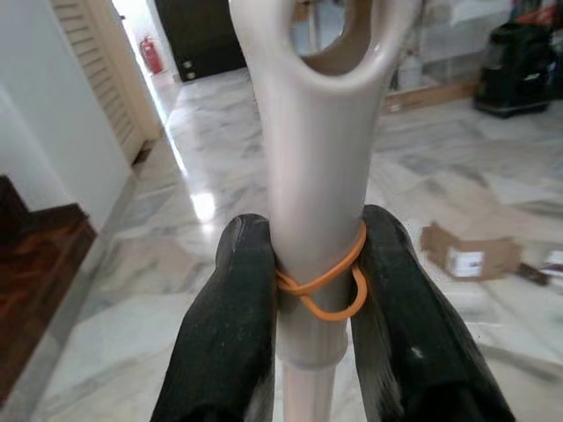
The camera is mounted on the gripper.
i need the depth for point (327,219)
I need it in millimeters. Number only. 69
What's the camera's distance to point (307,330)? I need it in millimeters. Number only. 91
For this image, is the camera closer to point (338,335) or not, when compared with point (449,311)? No
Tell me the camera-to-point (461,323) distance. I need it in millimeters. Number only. 67
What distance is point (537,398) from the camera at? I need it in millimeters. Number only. 779
